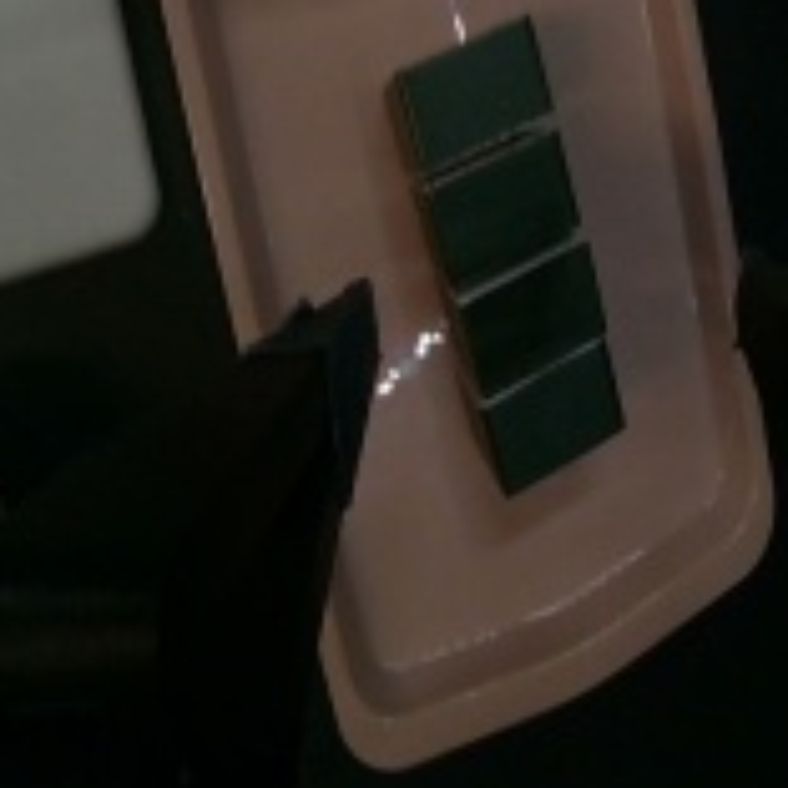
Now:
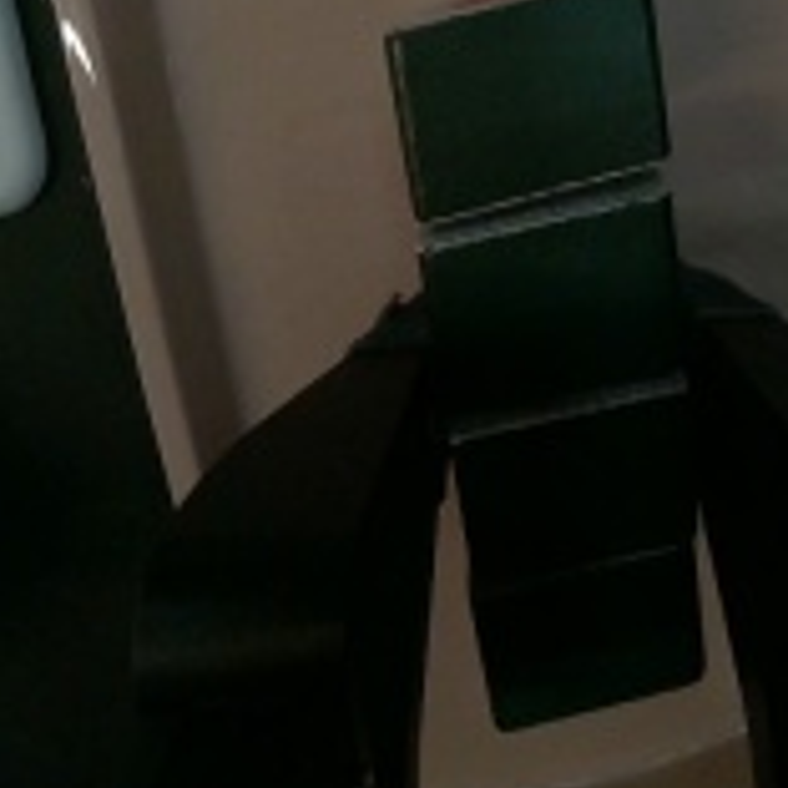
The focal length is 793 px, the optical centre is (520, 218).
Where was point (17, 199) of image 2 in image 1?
[142, 230]
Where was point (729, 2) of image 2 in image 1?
[584, 51]
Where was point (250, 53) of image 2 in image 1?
[297, 114]
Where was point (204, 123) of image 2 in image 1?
[268, 163]
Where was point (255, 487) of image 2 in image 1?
on the gripper
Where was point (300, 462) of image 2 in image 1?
on the gripper
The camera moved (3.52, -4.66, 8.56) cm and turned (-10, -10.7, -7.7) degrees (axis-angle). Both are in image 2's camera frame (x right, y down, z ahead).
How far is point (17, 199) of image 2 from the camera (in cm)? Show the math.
Same point in image 1: (142, 230)
Lens distortion: small
Without the rotation = (142, 230) rotated by (10, 10.7, 7.7) degrees = (317, 55)
Shift in x = 317 - 17 = 300 px
Pixels from centre = 317 - 520 = -203 px
Depth = (focal length * move right - pixels from centre * move ahead) / shift = (793 * 3.52 - (-203) * 8.56) / 300 = (2791.36 - (-1737.68)) / 300 = 4529.04 / 300 = 15.1 cm
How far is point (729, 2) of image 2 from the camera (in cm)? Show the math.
Same point in image 1: (584, 51)
Lens distortion: small, but non-square pixels can throw off triangulation
Depth ~ 15.3 cm
